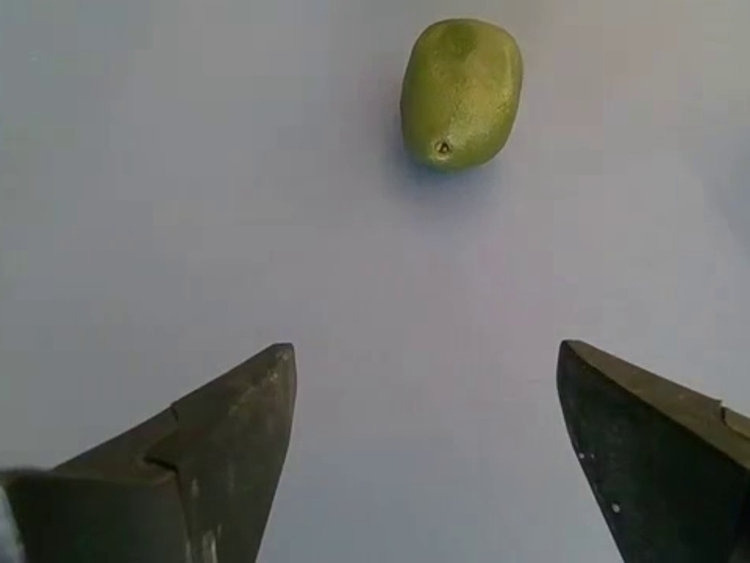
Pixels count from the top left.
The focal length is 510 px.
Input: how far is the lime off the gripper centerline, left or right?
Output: 2.1 cm right
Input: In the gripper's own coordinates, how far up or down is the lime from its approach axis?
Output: 5.6 cm up
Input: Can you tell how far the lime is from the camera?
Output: 19.8 cm
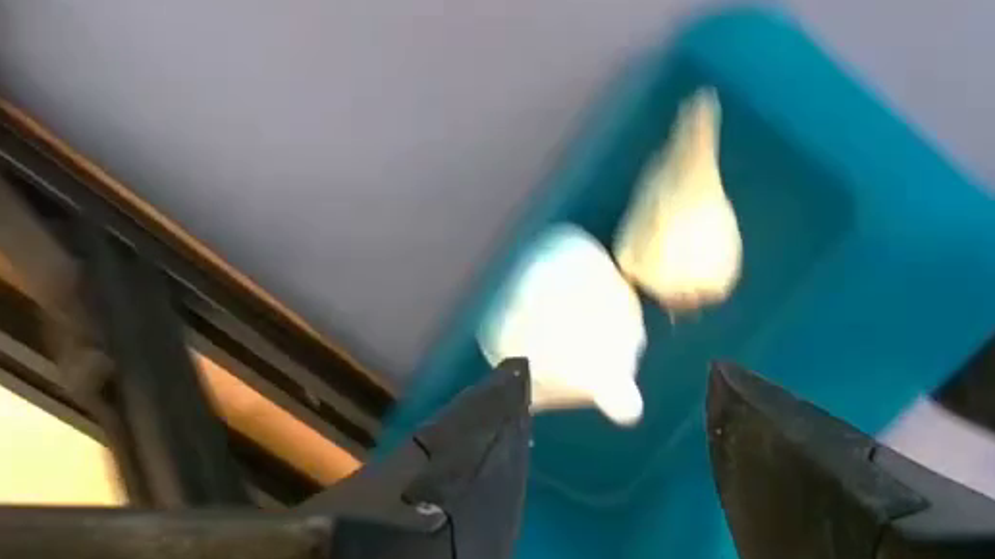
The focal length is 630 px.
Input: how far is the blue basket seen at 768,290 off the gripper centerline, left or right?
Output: 7.8 cm right
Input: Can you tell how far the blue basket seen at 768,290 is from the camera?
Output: 24.4 cm
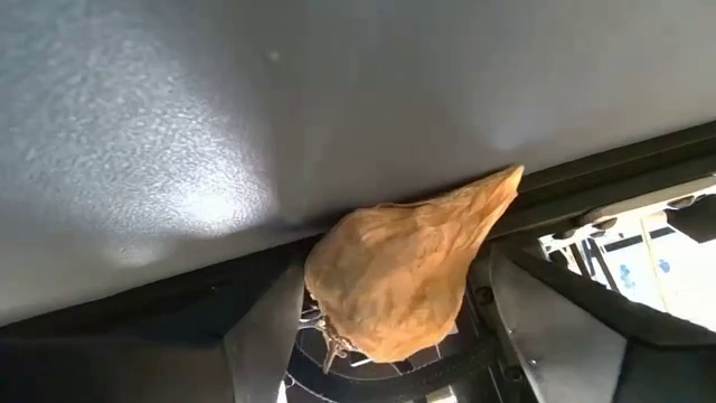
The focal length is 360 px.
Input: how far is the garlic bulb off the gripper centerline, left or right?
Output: 0.2 cm left
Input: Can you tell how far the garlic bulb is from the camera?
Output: 9.7 cm
